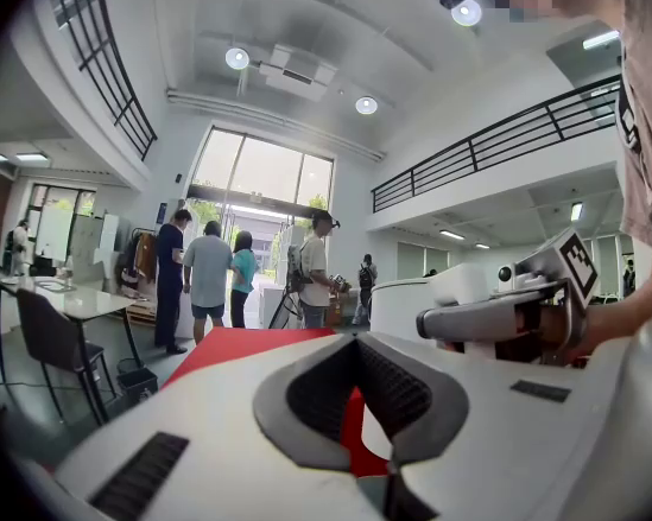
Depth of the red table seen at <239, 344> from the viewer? 72.0 centimeters.
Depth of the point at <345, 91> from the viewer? 302.6 centimeters.
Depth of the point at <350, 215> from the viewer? 425.4 centimeters.
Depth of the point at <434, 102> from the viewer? 255.4 centimeters.
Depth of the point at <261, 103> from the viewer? 306.6 centimeters.
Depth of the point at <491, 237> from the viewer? 403.4 centimeters.
